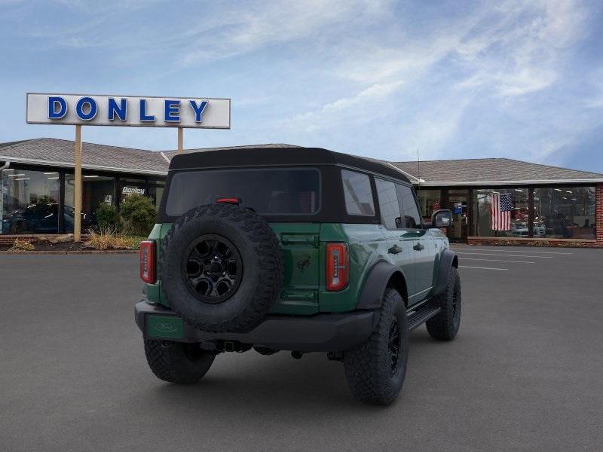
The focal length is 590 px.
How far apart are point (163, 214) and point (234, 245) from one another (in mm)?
1122

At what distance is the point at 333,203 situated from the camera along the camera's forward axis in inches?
173

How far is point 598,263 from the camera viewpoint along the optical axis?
1873 centimetres

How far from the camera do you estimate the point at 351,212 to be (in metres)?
4.56

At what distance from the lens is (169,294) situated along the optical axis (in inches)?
168

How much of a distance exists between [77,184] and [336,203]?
2145 cm

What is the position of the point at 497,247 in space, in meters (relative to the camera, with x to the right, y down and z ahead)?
(9.18, 1.01, 27.78)

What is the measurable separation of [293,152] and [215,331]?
1495 mm

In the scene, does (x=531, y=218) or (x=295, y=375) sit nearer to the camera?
(x=295, y=375)

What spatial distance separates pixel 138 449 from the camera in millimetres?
3762

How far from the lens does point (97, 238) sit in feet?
70.4

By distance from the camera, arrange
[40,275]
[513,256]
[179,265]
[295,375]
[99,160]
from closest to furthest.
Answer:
[179,265]
[295,375]
[40,275]
[513,256]
[99,160]

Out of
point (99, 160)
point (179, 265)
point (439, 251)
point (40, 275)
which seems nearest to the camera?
point (179, 265)

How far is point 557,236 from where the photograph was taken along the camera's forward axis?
29344 millimetres

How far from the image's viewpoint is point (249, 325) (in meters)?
4.14

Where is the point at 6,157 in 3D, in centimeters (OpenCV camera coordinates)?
(-1170, -270, 2345)

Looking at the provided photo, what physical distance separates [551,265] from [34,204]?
20666 millimetres

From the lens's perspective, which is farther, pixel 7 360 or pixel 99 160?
pixel 99 160

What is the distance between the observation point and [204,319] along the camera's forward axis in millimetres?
4156

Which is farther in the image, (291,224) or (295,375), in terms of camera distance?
(295,375)

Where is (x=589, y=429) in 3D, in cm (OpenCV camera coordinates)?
(200, 141, 412)

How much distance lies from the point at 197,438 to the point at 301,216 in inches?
67.0

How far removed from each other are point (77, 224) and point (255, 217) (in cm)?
2103
